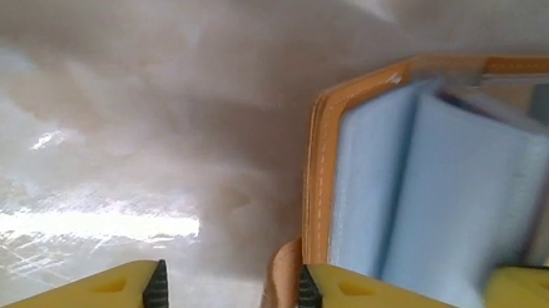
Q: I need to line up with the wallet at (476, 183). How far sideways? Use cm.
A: Close to 6.6 centimeters to the right.
